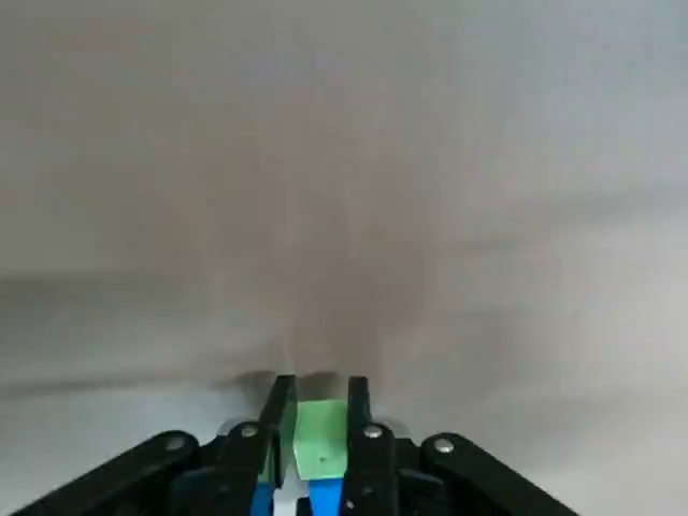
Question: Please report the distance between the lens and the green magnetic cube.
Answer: 13.8 cm.

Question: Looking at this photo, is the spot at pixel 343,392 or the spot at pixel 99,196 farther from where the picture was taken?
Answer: The spot at pixel 343,392.

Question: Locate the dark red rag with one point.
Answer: No dark red rag in view.

